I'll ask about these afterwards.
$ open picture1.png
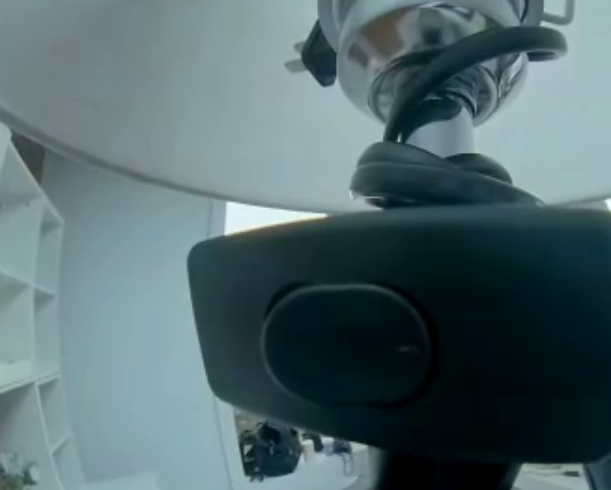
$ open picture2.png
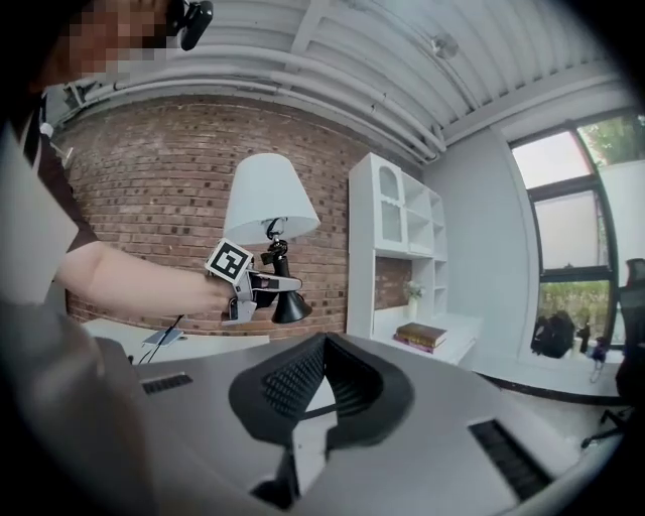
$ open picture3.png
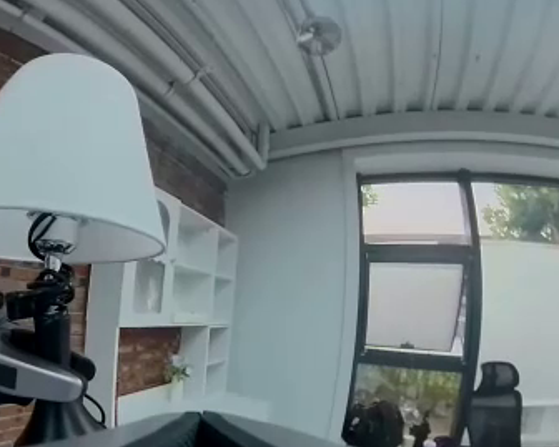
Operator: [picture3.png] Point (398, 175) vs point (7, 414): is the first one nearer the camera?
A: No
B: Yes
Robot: A
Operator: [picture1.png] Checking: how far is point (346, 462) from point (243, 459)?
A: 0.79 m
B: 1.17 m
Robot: A
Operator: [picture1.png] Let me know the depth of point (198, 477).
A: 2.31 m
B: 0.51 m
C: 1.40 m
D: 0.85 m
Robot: C
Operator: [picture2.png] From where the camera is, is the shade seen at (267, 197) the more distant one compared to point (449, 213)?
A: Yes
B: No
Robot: B
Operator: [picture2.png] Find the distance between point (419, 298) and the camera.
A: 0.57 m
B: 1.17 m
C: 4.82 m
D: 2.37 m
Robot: B
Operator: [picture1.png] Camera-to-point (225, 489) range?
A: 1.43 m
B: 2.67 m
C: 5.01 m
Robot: A
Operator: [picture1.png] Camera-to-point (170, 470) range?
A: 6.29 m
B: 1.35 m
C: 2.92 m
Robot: B
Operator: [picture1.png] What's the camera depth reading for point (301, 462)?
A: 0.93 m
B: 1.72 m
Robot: B
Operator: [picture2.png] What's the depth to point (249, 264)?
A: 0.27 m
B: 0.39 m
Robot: A
